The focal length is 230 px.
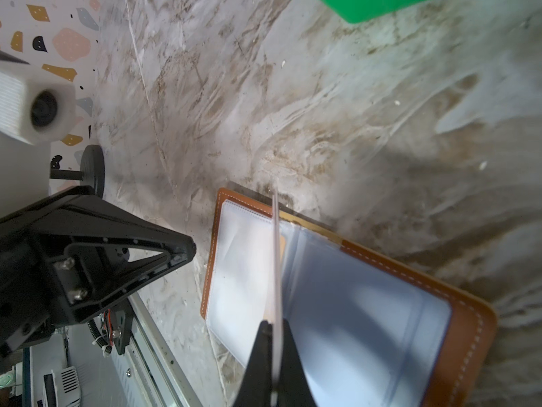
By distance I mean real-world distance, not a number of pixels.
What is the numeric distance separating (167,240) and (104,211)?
0.145ft

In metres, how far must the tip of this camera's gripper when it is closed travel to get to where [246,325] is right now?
0.073

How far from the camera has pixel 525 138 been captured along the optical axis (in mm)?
75

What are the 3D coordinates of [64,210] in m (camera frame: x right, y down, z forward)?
(-0.121, 0.004, 0.135)

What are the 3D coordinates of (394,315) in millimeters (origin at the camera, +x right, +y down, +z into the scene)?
(53, 45, 97)

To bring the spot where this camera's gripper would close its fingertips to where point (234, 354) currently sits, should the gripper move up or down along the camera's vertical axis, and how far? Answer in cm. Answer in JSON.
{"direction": "down", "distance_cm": 5.5}

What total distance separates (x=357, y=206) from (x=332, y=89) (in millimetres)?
60

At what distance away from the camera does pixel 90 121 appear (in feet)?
1.765

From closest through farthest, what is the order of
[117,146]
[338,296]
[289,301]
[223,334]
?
[338,296] → [289,301] → [223,334] → [117,146]

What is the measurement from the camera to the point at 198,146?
0.683 feet

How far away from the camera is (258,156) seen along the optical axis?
0.157 metres

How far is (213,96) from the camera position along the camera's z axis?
19.2 cm

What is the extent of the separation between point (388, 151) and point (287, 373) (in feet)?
0.298

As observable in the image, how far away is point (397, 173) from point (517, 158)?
0.037 m

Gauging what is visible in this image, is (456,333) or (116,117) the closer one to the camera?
(456,333)

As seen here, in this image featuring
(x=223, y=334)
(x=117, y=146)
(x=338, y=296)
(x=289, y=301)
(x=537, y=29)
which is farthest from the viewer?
(x=117, y=146)

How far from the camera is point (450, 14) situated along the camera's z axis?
8.8 centimetres

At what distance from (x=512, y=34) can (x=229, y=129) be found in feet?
0.503

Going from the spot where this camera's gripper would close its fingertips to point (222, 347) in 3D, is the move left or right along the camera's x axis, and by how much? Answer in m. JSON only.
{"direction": "left", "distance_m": 0.039}

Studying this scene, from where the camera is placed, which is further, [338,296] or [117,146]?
[117,146]

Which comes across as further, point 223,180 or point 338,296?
point 223,180

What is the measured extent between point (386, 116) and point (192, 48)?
0.197 m

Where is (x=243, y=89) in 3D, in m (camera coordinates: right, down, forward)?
(-0.020, -0.079, 0.168)

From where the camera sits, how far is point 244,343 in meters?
0.162

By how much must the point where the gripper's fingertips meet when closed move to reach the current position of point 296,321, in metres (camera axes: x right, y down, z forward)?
(0.014, 0.013, 0.036)

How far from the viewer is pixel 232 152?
0.176 m

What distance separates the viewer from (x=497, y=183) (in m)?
0.079
